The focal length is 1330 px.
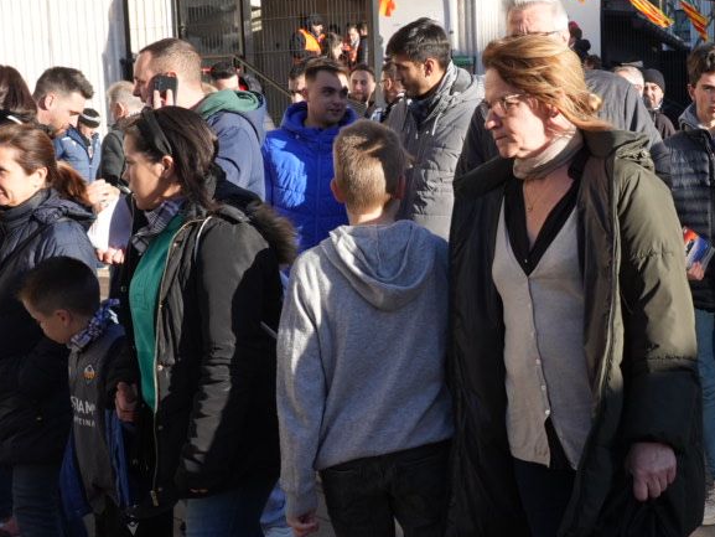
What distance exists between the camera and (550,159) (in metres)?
3.24

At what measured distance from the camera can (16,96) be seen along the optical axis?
6750mm

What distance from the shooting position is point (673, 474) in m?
3.04

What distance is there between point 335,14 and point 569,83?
524 inches

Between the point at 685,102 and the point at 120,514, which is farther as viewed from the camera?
the point at 685,102

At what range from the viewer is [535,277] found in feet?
10.6

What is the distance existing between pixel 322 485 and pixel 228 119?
2.59 m

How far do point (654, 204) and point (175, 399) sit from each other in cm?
143

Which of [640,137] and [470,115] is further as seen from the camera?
[470,115]

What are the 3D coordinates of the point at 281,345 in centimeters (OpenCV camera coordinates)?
(-19, 20, 347)

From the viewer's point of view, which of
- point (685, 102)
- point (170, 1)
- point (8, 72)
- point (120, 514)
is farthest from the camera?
point (685, 102)

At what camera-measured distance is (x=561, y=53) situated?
126 inches

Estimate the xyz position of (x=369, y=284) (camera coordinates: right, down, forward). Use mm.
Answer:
(37, 42, 3425)

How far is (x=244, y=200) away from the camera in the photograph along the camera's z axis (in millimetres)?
3959

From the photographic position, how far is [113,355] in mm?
4051

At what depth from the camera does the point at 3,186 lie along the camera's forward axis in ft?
16.2

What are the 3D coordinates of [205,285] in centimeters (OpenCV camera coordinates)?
(-40, 5, 366)

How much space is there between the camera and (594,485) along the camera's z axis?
3.02 m

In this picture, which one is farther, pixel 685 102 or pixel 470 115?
pixel 685 102

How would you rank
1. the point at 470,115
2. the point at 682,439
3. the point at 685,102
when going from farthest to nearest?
the point at 685,102, the point at 470,115, the point at 682,439

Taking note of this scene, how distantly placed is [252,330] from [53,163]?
1.72 meters

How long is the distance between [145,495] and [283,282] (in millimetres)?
739

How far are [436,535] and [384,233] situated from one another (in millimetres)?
807
